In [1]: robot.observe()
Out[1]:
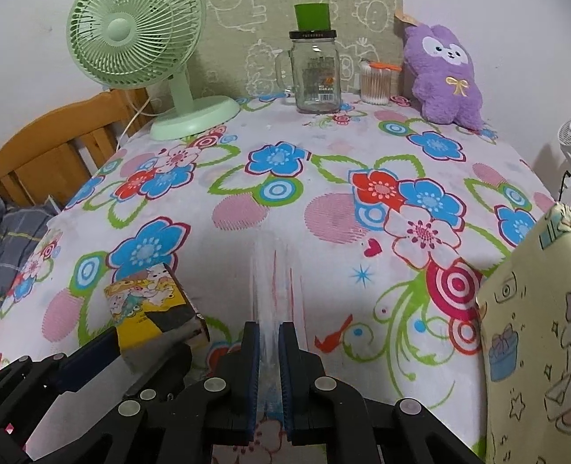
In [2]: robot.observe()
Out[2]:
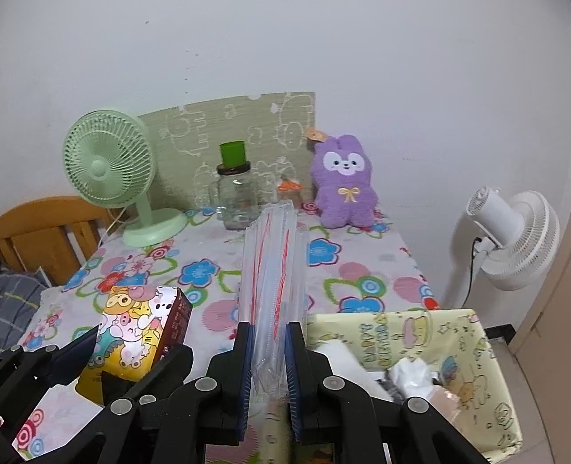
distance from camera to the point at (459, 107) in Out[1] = 35 centimetres
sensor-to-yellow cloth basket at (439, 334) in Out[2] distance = 23 centimetres
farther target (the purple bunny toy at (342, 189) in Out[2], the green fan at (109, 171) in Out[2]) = The purple bunny toy
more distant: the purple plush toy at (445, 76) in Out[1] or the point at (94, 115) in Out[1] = The point at (94, 115) in Out[1]
